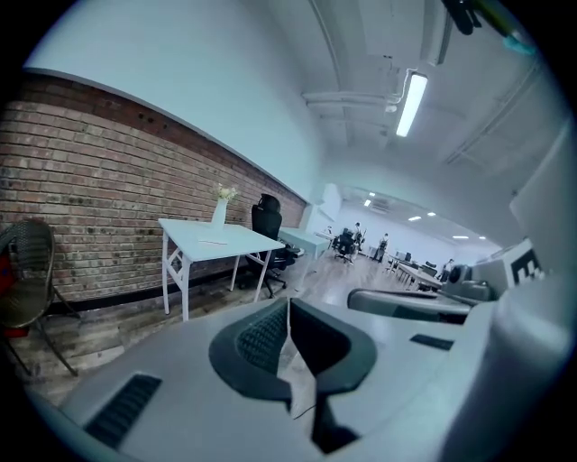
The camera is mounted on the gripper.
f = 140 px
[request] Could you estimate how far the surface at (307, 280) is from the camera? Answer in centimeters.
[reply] 241.4 cm or so.
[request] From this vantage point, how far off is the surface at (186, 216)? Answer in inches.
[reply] Close to 40.0 in.
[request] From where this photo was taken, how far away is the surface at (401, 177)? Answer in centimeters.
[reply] I'd estimate 246.4 cm.
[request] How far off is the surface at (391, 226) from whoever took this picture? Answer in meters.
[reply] Around 4.795 m.
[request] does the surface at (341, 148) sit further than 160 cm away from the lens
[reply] yes
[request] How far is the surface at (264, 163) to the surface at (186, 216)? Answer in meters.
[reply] Straight line: 1.004 m.
